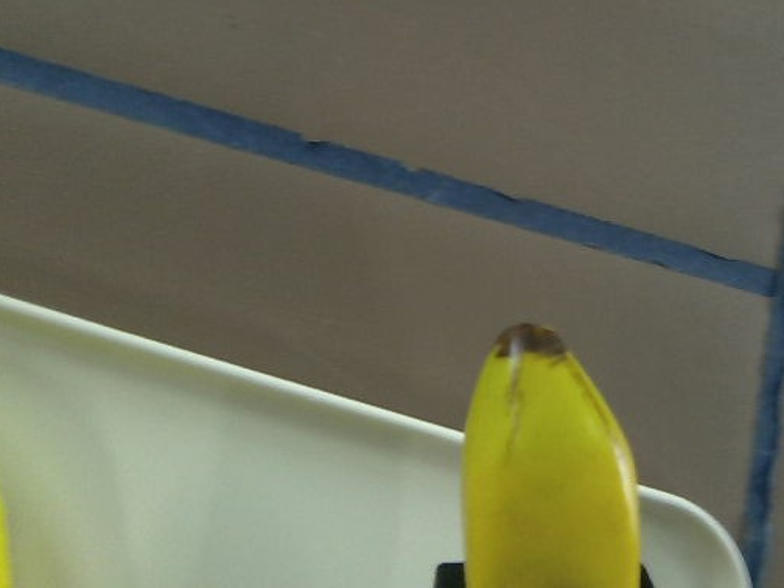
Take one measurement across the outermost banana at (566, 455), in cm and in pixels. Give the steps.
Real size ~ 2.9 cm
Edges: (464, 455), (630, 455)
Apparent size = 630 - 464 = 166 px
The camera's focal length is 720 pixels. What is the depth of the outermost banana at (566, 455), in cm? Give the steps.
Depth = focal length * real size / apparent size = 720 * 2.9 / 166 = 12.6 cm
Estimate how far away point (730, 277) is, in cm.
25.6
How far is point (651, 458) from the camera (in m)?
0.24
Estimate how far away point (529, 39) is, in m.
0.25
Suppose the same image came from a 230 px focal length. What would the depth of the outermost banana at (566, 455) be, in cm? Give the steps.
Depth = focal length * real size / apparent size = 230 * 2.9 / 166 = 4.0 cm
